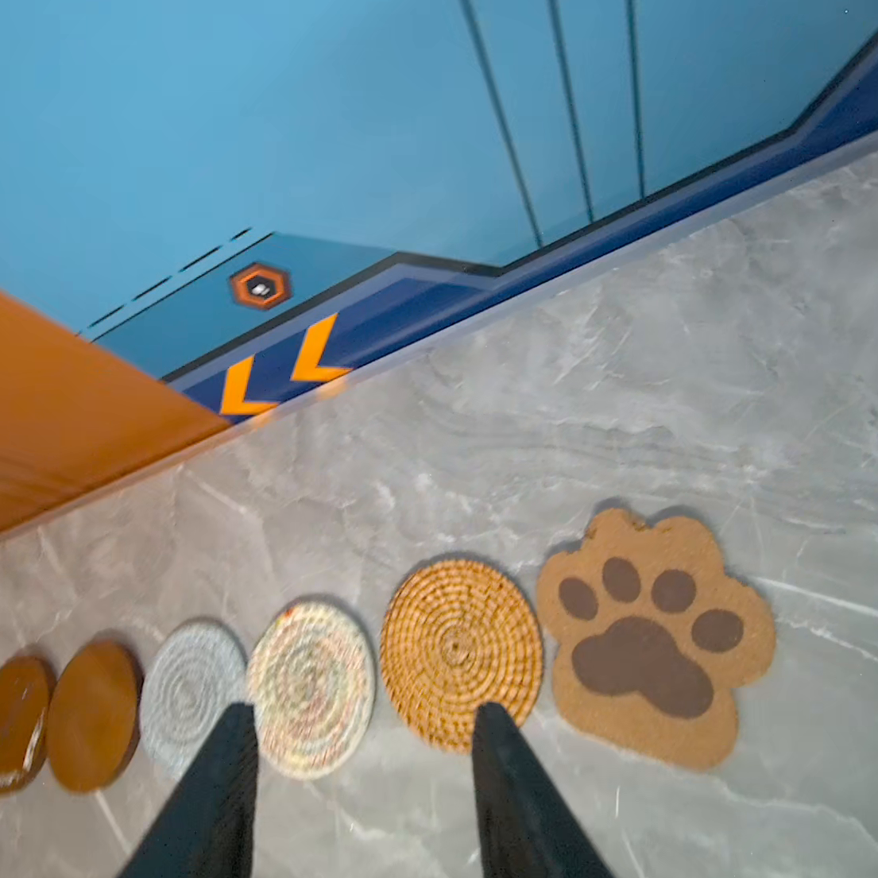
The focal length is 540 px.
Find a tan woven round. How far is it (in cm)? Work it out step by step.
Location: (462, 650)
Endpoints: (388, 691), (532, 613)
Span in the image = √((532 - 388)² + (691 - 613)²) = 164 px
Physical span ≈ 10.6 cm
Depth = focal length · physical span / span in the image = 540 · 10.6 / 164 = 34.9 cm
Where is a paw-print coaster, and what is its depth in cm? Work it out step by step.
Location: (663, 630)
Endpoints: (607, 739), (694, 520)
Span in the image = √((694 - 607)² + (739 - 520)²) = 236 px
Physical span ≈ 12.3 cm
Depth = focal length · physical span / span in the image = 540 · 12.3 / 236 = 28.1 cm
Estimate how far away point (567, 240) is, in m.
0.398
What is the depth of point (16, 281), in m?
0.350
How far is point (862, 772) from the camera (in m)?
0.246
